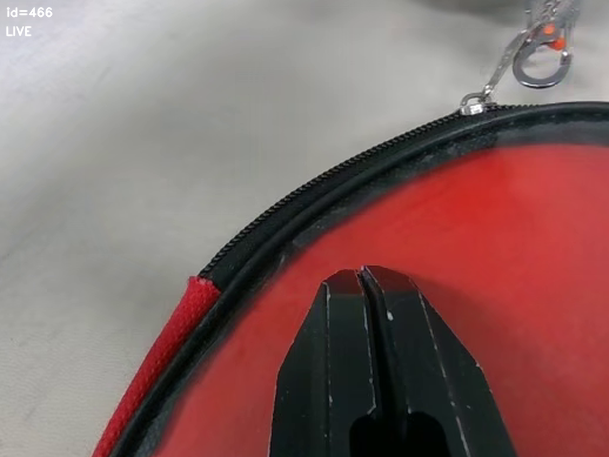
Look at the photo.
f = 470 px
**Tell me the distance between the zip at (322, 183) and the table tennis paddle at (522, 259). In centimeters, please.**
4.9cm

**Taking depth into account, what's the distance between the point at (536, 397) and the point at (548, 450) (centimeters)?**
1.0cm

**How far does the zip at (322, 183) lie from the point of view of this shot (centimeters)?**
11.3cm

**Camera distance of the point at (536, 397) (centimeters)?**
9.0cm

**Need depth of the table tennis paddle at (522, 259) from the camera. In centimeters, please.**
10.4cm

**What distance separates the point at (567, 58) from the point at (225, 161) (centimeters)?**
10.1cm

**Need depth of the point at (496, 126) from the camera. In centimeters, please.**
11.7cm

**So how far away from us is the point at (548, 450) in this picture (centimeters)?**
8.6cm

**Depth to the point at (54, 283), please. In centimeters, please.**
12.2cm

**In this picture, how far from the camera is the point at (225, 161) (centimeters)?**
13.4cm

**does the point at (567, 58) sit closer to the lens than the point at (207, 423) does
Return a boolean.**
false

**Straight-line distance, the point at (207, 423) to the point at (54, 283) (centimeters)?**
6.2cm

